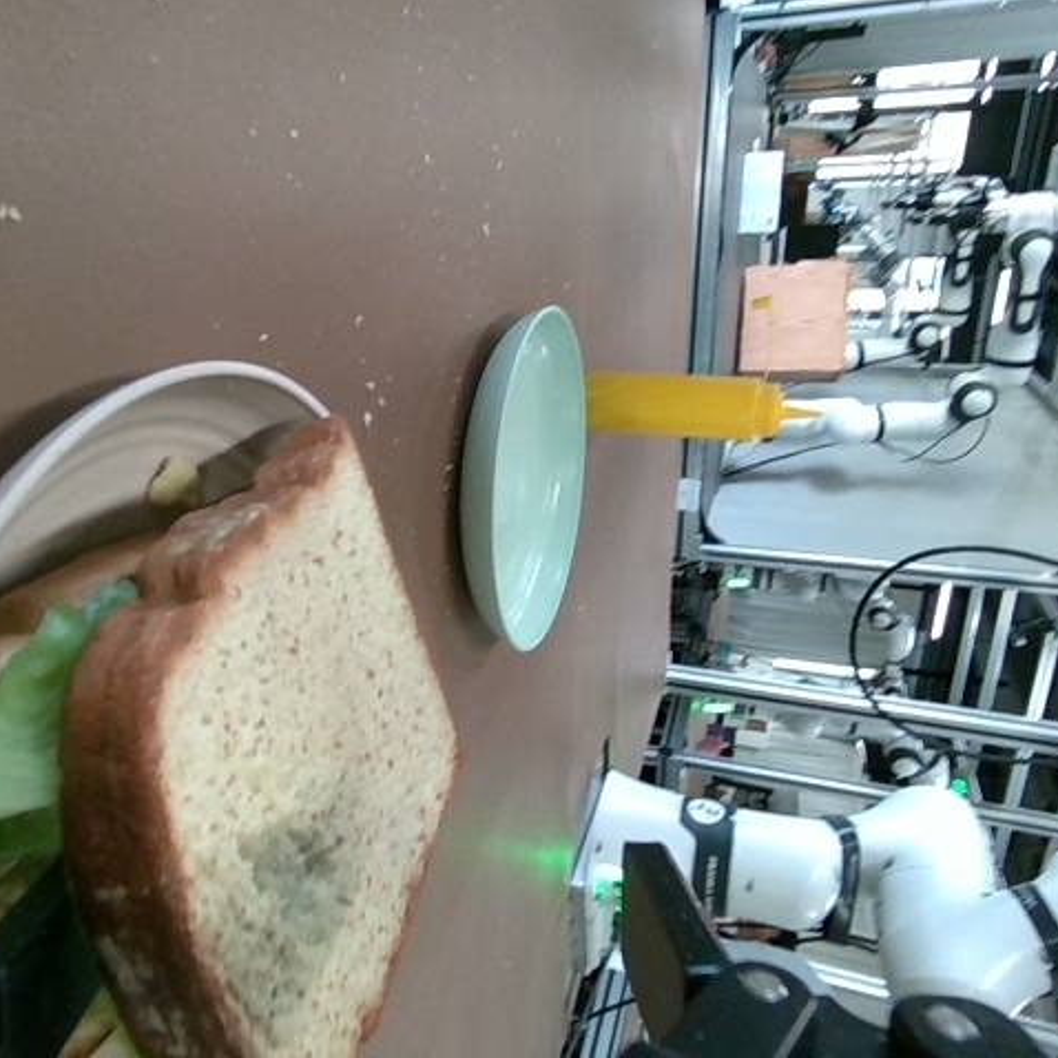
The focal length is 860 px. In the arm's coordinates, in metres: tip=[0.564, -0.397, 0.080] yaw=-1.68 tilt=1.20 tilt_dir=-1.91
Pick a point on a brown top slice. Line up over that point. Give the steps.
Brown top slice: pixel (275, 749)
Going straight down, the gripper lands at: (307, 844)
Offset right in the image ≈ -0.001 m
Offset up in the image ≈ 0.022 m
Image right, in the arm's axes = (cos(yaw), sin(yaw)) = (cos(-1.68), sin(-1.68)) = (-0.109, -0.994)
Image up, in the arm's axes = (-sin(yaw), cos(yaw)) = (0.994, -0.109)
Move = offset right · image right + offset up · image up = -0.001 · (-0.109, -0.994) + 0.022 · (0.994, -0.109) = (0.022, -0.001) m
New position = tip + move = (0.564, -0.397) + (0.022, -0.001) = (0.586, -0.398) m
Length of the move = √(0.022² + (-0.001)²) = 0.022 m
Lined up to begin with (within 0.02 m)? 0.022 ≥ 0.02, so no
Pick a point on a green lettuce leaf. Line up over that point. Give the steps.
Green lettuce leaf: pixel (12, 716)
Going straight down, the gripper lands at: (307, 844)
Offset right in the image ≈ -0.030 m
Offset up in the image ≈ 0.037 m
Image right, in the arm's axes = (cos(yaw), sin(yaw)) = (cos(-1.68), sin(-1.68)) = (-0.109, -0.994)
Image up, in the arm's axes = (-sin(yaw), cos(yaw)) = (0.994, -0.109)
Move = offset right · image right + offset up · image up = -0.030 · (-0.109, -0.994) + 0.037 · (0.994, -0.109) = (0.040, 0.026) m
New position = tip + move = (0.564, -0.397) + (0.040, 0.026) = (0.604, -0.371) m
Length of the move = √(0.040² + 0.026²) = 0.048 m
Lined up to begin with (within 0.02 m)? 0.048 ≥ 0.02, so no
